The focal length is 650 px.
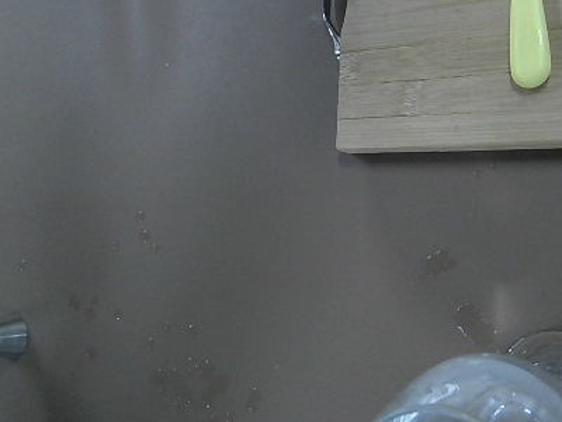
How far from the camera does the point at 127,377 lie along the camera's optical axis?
53.6 centimetres

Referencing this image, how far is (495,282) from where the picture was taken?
37.5cm

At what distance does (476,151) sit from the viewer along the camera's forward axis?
0.385m

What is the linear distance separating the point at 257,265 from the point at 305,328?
58 millimetres

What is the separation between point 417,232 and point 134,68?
0.290 m

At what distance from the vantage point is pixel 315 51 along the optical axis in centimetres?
45.3

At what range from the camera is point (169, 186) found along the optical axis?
0.524 meters

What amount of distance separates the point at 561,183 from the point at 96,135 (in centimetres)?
38.9

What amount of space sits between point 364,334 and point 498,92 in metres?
0.173

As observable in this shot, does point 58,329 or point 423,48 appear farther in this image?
point 58,329

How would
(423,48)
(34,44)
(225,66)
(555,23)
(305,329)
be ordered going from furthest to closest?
(34,44) > (225,66) > (305,329) > (423,48) > (555,23)

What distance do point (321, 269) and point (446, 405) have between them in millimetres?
239

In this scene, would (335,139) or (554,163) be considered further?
(335,139)

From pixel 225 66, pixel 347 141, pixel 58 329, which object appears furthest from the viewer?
pixel 58 329

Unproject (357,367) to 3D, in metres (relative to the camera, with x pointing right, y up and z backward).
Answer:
(0.050, -0.101, -0.422)

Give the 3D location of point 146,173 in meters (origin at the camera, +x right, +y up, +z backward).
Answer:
(-0.109, 0.031, -0.538)

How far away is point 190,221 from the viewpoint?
0.509 meters

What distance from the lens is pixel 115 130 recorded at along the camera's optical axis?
561mm

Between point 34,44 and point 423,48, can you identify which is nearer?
point 423,48

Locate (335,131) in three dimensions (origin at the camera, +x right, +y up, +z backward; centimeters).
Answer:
(3.7, 5.4, -44.1)

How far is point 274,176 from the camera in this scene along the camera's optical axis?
46.7 cm

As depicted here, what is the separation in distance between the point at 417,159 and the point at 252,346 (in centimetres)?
17.9

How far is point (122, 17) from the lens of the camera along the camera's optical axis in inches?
22.22
